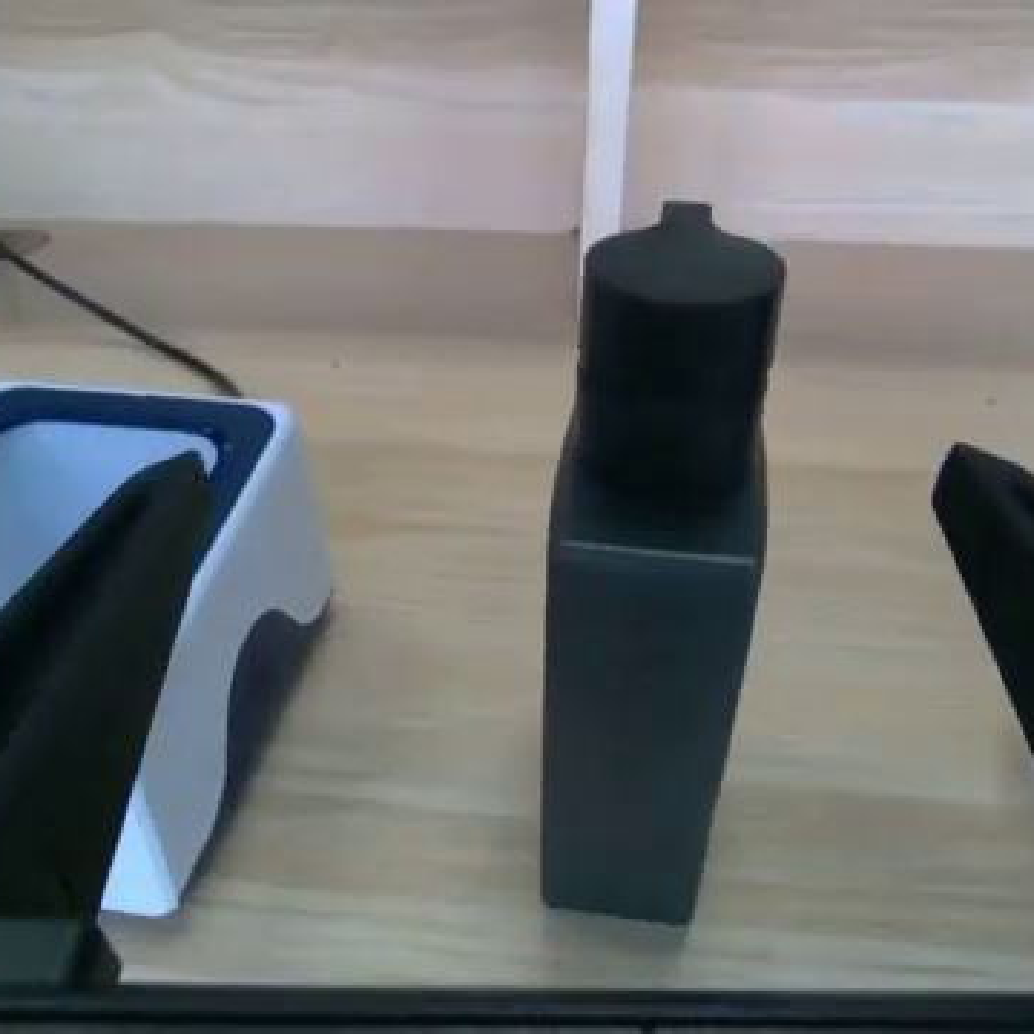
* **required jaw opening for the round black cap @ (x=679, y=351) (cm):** 2.7
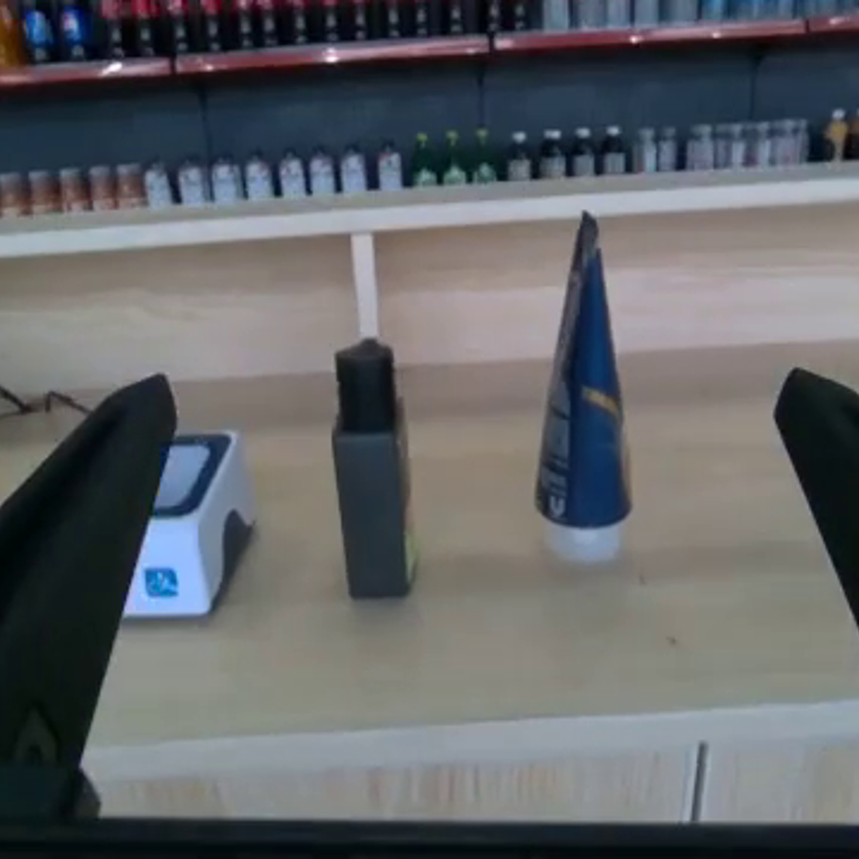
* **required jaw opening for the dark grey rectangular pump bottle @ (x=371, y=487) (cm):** 3.7
